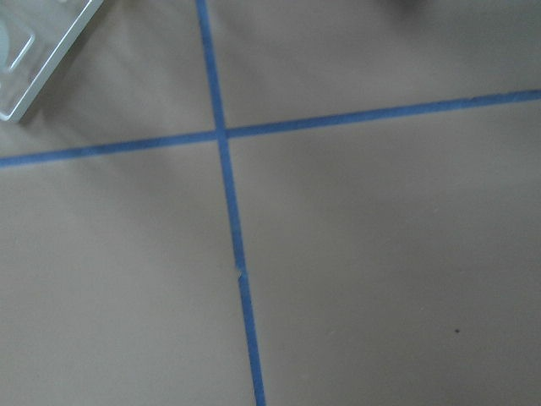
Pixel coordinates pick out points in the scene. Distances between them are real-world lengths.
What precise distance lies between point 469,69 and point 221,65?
21.6 cm

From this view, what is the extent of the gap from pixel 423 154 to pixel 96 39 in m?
0.31

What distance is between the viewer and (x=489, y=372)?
35.9 centimetres

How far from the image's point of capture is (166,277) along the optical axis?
360 millimetres

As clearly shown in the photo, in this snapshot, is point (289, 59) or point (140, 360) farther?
point (140, 360)

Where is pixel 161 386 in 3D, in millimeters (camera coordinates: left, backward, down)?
(103, -367, 170)

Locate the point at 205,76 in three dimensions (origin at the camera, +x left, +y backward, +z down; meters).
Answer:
(0.057, -0.346, -0.113)

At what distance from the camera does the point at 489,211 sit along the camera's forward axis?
0.35 m

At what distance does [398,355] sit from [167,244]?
0.23 meters

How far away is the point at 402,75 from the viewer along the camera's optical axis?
0.34 metres

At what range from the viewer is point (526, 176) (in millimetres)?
346

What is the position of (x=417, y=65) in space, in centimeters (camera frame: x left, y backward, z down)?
(-12.7, -34.2, -12.1)

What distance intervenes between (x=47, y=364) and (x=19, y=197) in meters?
0.16

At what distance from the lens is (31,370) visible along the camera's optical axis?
0.37 m

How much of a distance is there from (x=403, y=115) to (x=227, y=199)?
17.2 cm

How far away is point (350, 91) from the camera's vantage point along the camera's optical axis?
344mm

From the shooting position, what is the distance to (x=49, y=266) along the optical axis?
1.186ft

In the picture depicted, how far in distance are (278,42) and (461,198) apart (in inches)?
8.34

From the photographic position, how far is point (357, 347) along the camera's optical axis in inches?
14.18
